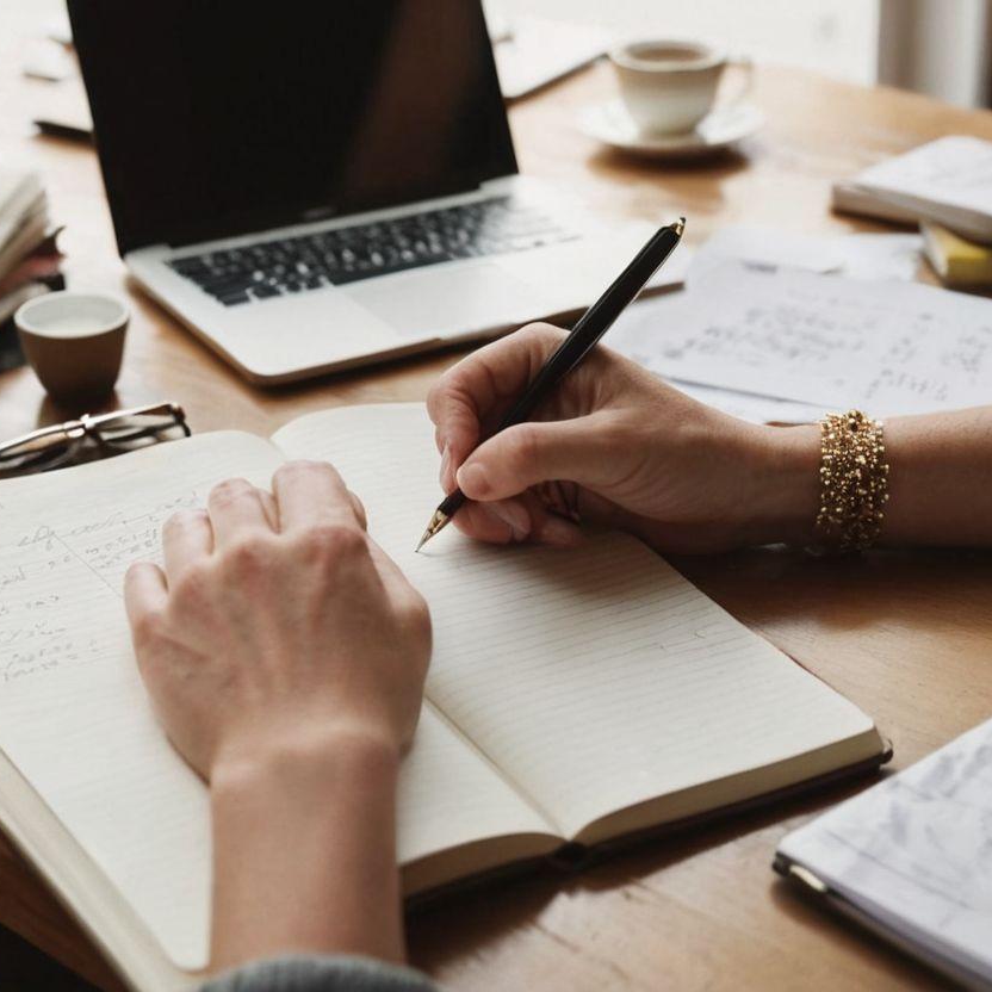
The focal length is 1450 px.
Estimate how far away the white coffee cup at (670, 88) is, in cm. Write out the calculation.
Edge pixels: (609, 59), (732, 60)
Physical size ≈ 12.9 cm
Size in pixels = √((732 - 609)² + (60 - 59)²) = 123 px
Distance from the camera = focal length · physical size / size in pixels = 1450 · 12.9 / 123 = 152.1 cm
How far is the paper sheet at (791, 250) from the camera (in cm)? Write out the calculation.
Edge pixels: (696, 250), (922, 255)
Physical size ≈ 20.4 cm
Size in pixels = √((922 - 696)² + (255 - 250)²) = 226 px
Distance from the camera = focal length · physical size / size in pixels = 1450 · 20.4 / 226 = 130.9 cm
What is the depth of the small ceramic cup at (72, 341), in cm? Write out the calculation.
Edge pixels: (13, 322), (130, 322)
Physical size ≈ 8.6 cm
Size in pixels = 130 - 13 = 117 px
Distance from the camera = focal length · physical size / size in pixels = 1450 · 8.6 / 117 = 106.6 cm
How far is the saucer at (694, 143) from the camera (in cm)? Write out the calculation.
Edge pixels: (578, 125), (758, 129)
Physical size ≈ 19.3 cm
Size in pixels = √((758 - 578)² + (129 - 125)²) = 180 px
Distance from the camera = focal length · physical size / size in pixels = 1450 · 19.3 / 180 = 155.5 cm
